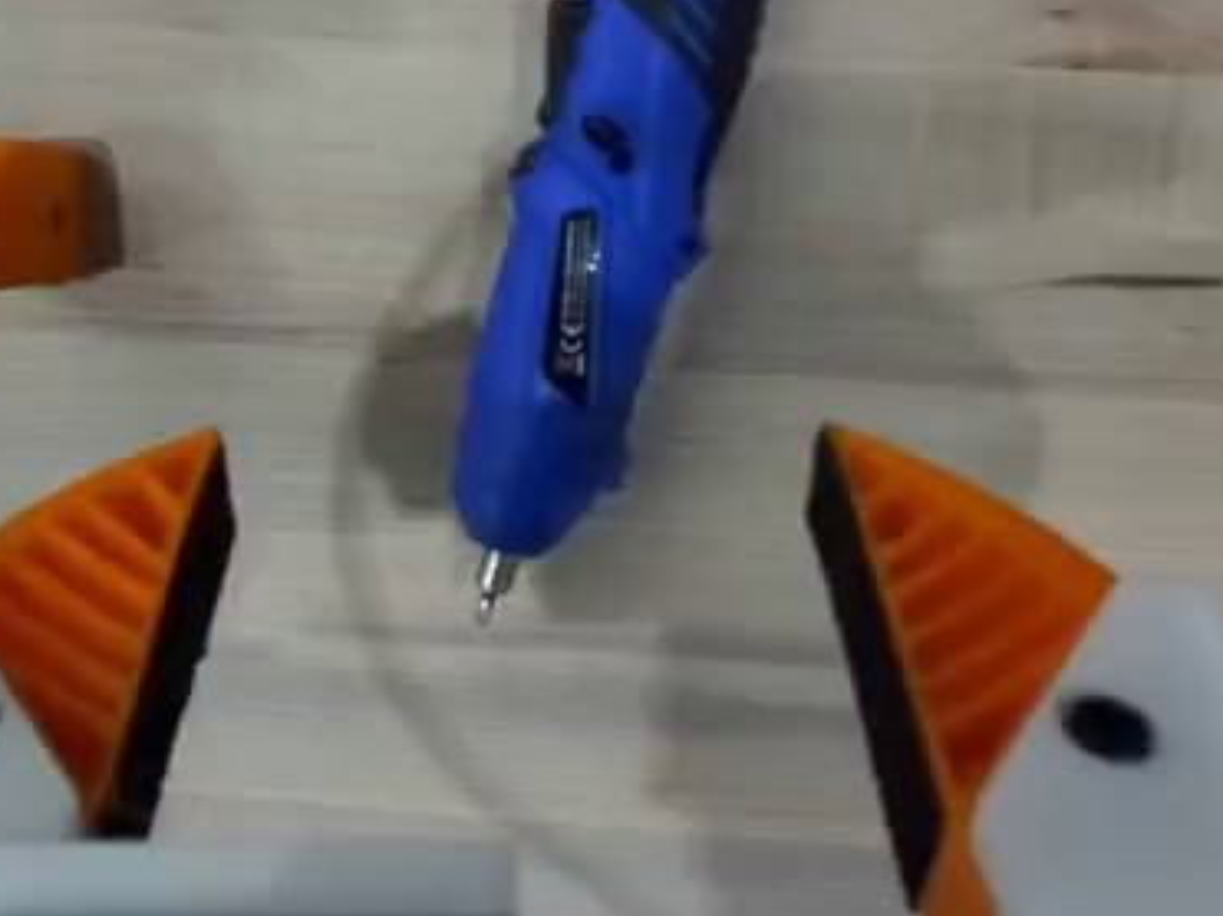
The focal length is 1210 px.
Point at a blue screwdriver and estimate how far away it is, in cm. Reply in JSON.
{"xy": [654, 34], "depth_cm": 30.7}
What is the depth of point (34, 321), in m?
0.365
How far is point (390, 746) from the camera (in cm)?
37.8
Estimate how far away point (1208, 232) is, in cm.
34.2
